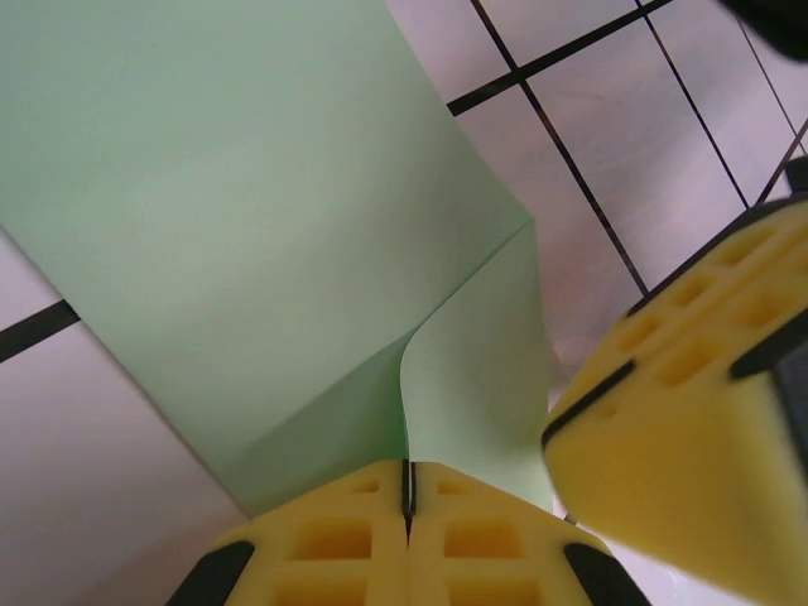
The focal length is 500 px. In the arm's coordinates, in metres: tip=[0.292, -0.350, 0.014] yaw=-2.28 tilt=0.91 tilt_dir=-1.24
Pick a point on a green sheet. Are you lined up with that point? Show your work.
Green sheet: pixel (245, 183)
Going straight down, the gripper lands at: (391, 486)
Error right in the picture ≈ -0.034 m
Error up in the picture ≈ 0.056 m
Picture right, in the arm's axes = (cos(yaw), sin(yaw)) = (cos(-2.28), sin(-2.28)) = (-0.651, -0.759)
Picture up, in the arm's axes = (-sin(yaw), cos(yaw)) = (0.759, -0.651)
Move = error right × picture right + error up × picture up = -0.034 × (-0.651, -0.759) + 0.056 × (0.759, -0.651) = (0.065, -0.011) m
New position = tip + move = (0.292, -0.350) + (0.065, -0.011) = (0.357, -0.361) m
Distance to move = √(0.065² + (-0.011)²) = 0.066 m
Lined up (within 0.02 m)? 0.066 ≥ 0.02, so no
